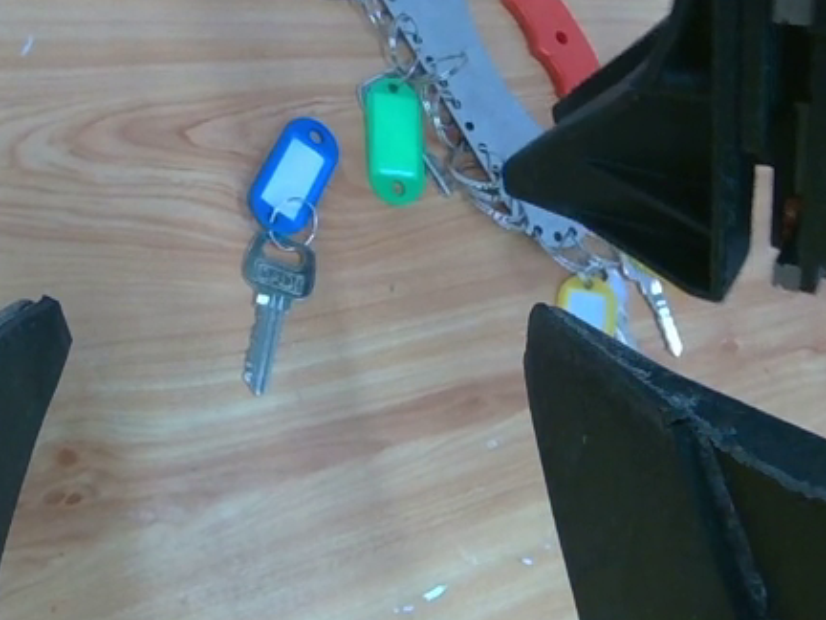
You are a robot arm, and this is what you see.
[request] Which direction should a lid resting on the blue tag at (285,192) be shifted in the image to cover the yellow-tagged key at (589,291) instead, left or right?
[reply] Right.
[request] Claim one: the blue tag at (285,192) sits left of the yellow-tagged key at (589,291). Claim two: the blue tag at (285,192) sits right of the yellow-tagged key at (589,291). Which claim is false, the second claim or the first claim?
[reply] The second claim.
[request] Which has less clearance from the photo's top edge, the yellow-tagged key at (589,291) or the blue tag at (285,192)?
[reply] The blue tag.
